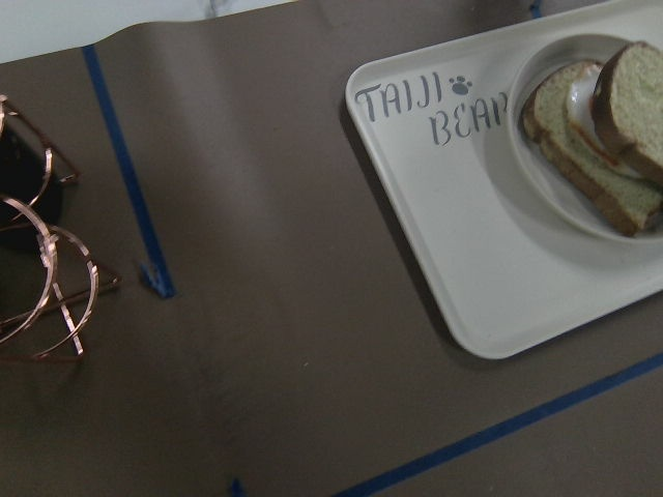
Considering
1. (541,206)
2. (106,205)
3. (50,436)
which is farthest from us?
(541,206)

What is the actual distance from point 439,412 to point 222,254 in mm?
200

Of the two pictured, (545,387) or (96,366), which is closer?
(96,366)

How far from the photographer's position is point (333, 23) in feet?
1.396

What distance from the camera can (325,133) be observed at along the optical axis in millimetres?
398

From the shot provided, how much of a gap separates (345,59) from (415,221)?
15.5 cm

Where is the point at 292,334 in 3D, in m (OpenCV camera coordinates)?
(-0.029, 0.062, 0.354)

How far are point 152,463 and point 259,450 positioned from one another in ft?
0.232

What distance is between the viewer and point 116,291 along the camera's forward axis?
34.5 centimetres

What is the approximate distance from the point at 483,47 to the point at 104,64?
0.327 meters

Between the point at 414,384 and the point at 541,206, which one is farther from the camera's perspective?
the point at 541,206

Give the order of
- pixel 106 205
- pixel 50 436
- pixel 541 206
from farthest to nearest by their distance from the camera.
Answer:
pixel 541 206 → pixel 106 205 → pixel 50 436

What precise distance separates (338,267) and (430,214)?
0.089 metres

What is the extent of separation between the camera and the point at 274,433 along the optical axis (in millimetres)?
337

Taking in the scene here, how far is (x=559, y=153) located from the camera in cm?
39.6

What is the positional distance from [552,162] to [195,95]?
301 millimetres

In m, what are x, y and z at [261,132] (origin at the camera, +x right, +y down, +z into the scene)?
(-0.057, -0.097, 0.390)

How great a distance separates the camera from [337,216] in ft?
1.250

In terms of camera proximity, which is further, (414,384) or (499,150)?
(499,150)

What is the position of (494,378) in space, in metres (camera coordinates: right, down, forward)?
(0.123, 0.097, 0.366)

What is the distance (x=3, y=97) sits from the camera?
334 mm

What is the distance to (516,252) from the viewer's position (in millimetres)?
392

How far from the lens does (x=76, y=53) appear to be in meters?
0.386
